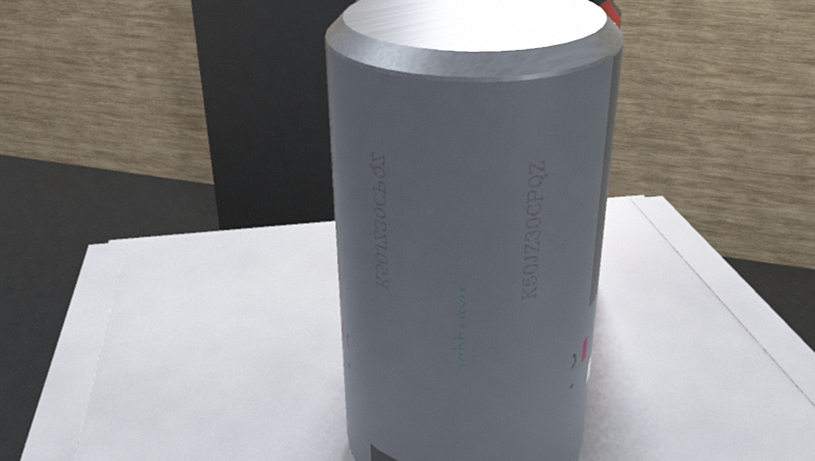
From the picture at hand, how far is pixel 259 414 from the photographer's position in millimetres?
265

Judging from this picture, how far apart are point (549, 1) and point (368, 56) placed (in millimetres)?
52

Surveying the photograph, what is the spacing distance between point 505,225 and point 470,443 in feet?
0.193

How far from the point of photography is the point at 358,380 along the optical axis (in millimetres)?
223

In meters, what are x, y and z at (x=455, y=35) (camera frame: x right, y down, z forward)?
(0.010, -0.040, 0.182)

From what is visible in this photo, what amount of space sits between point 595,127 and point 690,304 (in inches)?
5.91

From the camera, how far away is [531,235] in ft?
0.619

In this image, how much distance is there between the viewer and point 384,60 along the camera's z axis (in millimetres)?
177

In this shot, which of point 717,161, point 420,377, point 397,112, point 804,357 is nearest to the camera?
point 397,112

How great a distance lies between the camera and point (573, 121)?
18.1 centimetres

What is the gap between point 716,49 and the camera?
2.639 meters

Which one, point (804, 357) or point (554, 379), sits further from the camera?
point (804, 357)

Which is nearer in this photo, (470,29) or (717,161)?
(470,29)

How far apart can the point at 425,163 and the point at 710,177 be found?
2809mm

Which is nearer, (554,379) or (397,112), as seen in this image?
(397,112)

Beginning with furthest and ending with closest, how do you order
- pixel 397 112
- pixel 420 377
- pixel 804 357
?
pixel 804 357, pixel 420 377, pixel 397 112

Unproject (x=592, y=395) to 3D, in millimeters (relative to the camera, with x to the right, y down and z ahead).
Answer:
(56, 50, 271)

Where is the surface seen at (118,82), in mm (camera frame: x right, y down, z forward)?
(-1103, -567, 3398)

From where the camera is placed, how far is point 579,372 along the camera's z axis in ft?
0.721

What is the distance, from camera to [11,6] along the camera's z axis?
3402mm

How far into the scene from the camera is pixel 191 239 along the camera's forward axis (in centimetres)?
36.3

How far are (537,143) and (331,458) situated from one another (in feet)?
0.383

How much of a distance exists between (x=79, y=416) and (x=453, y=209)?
14.7 centimetres
